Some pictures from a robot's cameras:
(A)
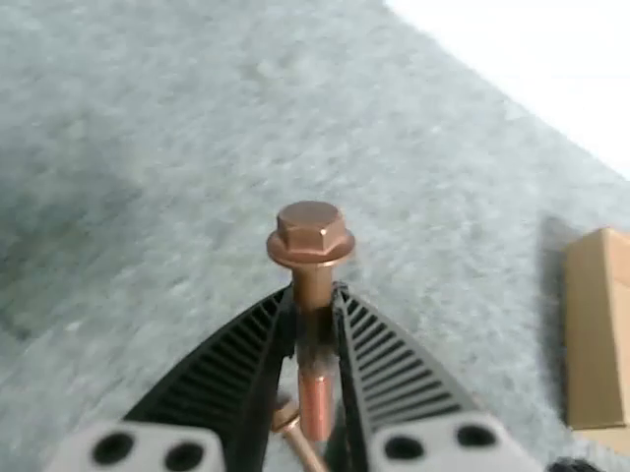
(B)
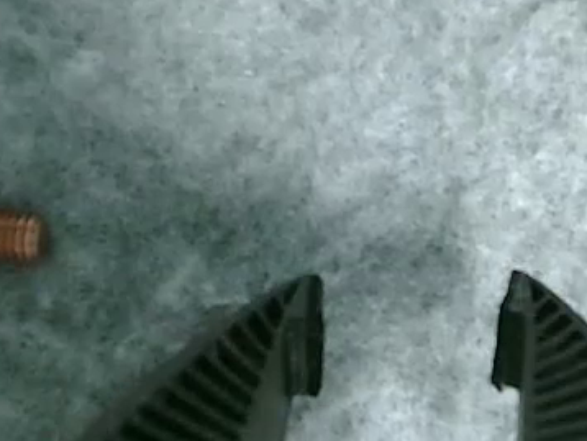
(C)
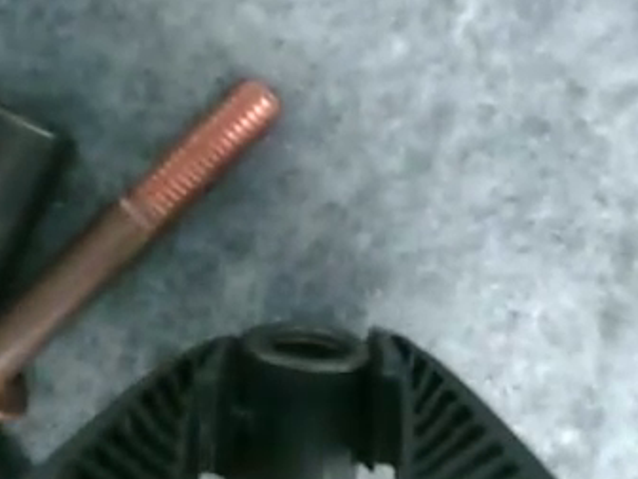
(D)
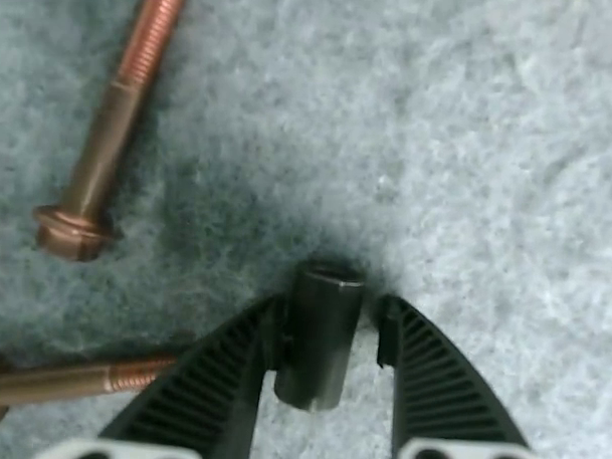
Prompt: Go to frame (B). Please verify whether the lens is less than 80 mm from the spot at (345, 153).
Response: No.

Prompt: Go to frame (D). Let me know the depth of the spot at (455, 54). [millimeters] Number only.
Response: 107

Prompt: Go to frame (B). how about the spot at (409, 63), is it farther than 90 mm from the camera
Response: Yes.

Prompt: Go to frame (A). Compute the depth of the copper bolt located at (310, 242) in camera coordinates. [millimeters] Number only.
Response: 104

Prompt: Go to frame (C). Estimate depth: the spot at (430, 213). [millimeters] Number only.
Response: 137

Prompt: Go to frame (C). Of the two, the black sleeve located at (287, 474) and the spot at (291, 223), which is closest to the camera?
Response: black sleeve located at (287, 474)

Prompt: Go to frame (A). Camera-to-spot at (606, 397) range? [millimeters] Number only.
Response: 271

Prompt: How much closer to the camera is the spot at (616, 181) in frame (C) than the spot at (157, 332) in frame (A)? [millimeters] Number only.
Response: 85

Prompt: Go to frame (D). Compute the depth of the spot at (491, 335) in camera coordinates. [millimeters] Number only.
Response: 115

